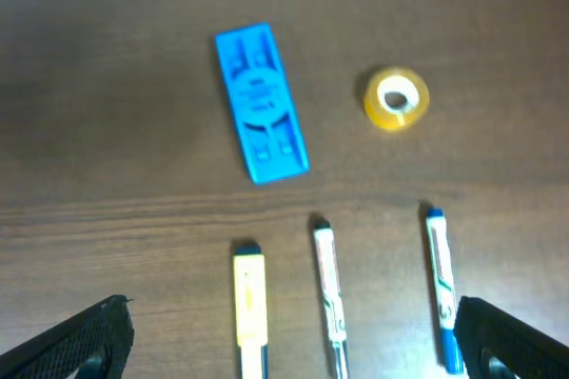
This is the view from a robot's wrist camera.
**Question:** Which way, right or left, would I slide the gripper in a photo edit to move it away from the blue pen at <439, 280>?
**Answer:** Left.

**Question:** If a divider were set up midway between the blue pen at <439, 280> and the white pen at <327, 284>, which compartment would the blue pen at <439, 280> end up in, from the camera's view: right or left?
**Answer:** Right.

